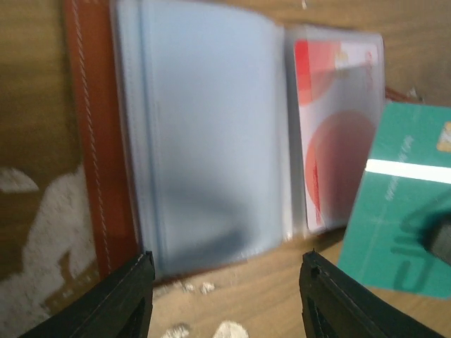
- lateral correction for the teal credit card seen at (404,190): right
- jaw tips to the teal credit card seen at (404,190) forward along the approach axis: 27 mm
- fingers-to-teal credit card seen at (404,190) vertical offset, tool frame: 17 mm up
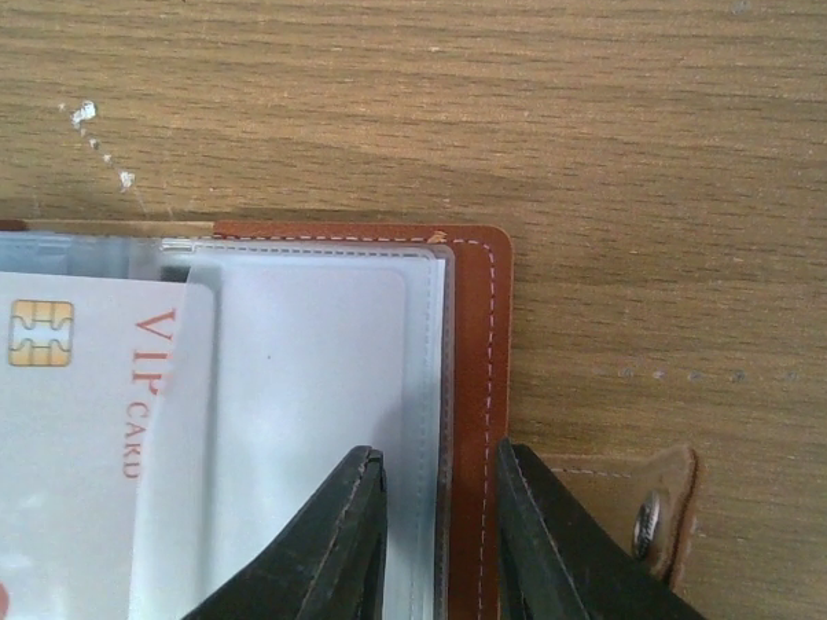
- lateral correction for the card seen at (87,344): left
- jaw tips to the card seen at (87,344) forward along the approach axis: 13 mm
- fingers-to-card seen at (87,344) vertical offset, tool frame: 20 mm up
